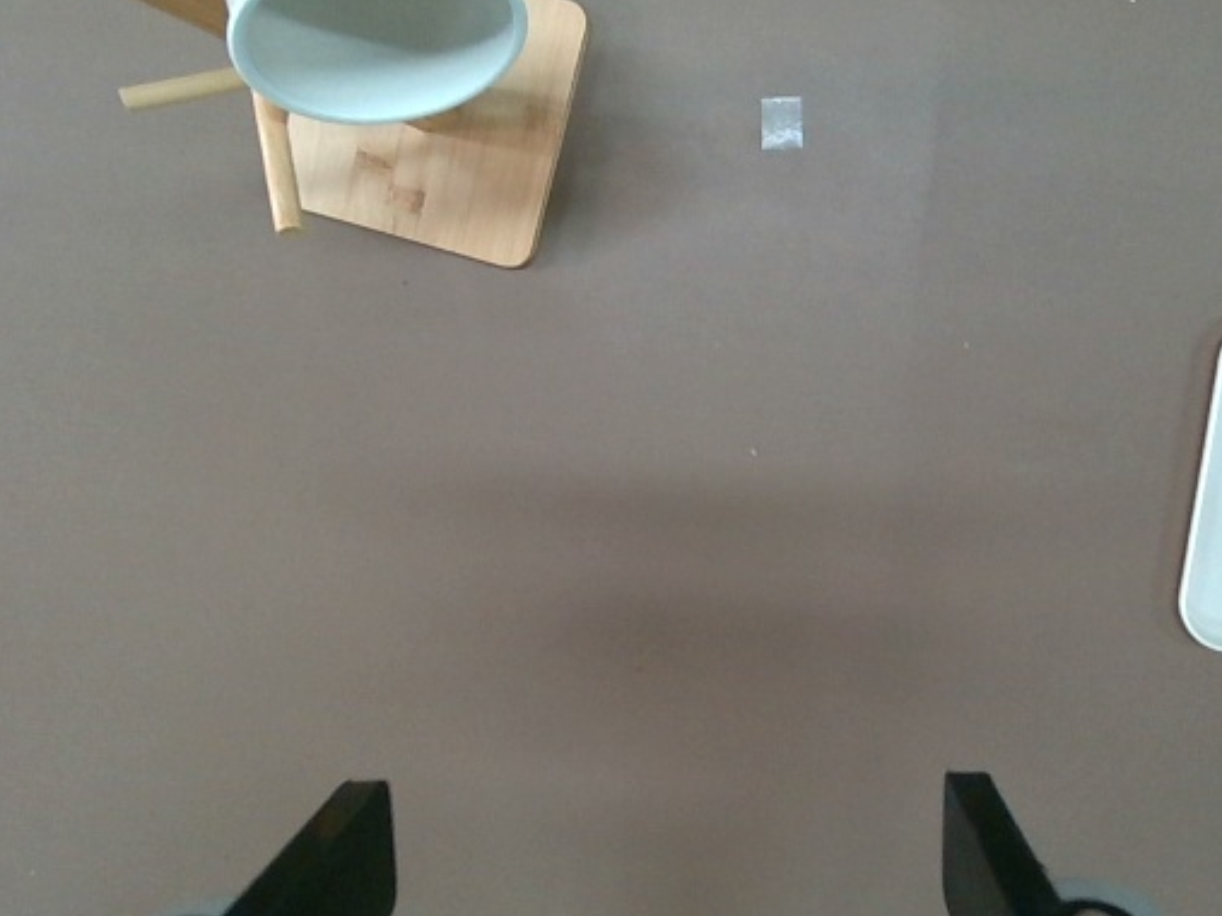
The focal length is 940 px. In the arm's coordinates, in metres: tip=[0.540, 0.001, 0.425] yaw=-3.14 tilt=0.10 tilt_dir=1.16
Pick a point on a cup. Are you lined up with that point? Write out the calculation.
Cup: at (374, 6)
Where the gripper would land: (744, 420)
Offset right in the picture ≈ -0.124 m
Offset up in the picture ≈ 0.189 m
Picture right, in the arm's axes = (cos(yaw), sin(yaw)) = (cos(-3.14), sin(-3.14)) = (-1.000, -0.002)
Picture up, in the arm's axes = (-sin(yaw), cos(yaw)) = (0.002, -1.000)
Move = offset right × picture right + offset up × picture up = -0.124 × (-1.000, -0.002) + 0.189 × (0.002, -1.000) = (0.124, -0.189) m
Target = tip + move = (0.540, 0.001) + (0.124, -0.189) = (0.664, -0.188) m
Length of the move = √(0.124² + (-0.189)²) = 0.226 m
Lined up (within 0.02 m)? 0.226 ≥ 0.02, so no
